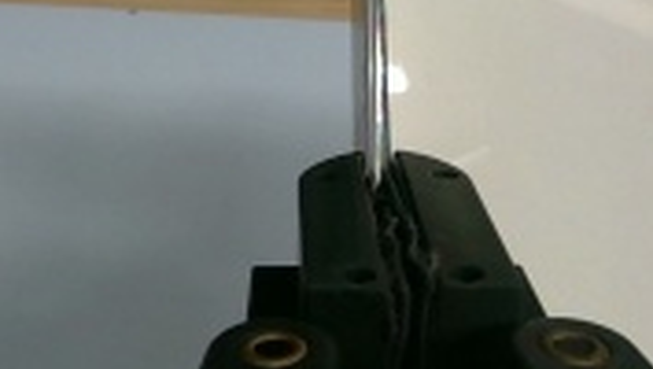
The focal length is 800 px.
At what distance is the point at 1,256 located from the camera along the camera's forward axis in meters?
0.252

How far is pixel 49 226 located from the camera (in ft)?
0.872

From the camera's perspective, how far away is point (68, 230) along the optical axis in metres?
0.268

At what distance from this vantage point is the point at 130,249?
27.4 centimetres

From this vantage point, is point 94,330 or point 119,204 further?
point 119,204

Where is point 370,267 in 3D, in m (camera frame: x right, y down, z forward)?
(0.005, 0.009, 0.084)

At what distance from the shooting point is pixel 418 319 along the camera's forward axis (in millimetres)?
82

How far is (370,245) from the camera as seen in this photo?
0.291 feet

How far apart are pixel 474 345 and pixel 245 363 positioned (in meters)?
0.024

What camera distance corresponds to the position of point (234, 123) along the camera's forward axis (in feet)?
1.081

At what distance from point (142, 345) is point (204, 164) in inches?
3.22

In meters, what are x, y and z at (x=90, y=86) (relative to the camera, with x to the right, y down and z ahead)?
(-0.092, -0.038, 0.309)

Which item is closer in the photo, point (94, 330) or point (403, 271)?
point (403, 271)

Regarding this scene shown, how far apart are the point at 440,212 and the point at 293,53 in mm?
284

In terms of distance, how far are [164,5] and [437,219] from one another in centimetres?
31.6

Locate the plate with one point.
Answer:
[629, 178]

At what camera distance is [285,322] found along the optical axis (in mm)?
76

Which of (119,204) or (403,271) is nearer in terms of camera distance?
(403,271)
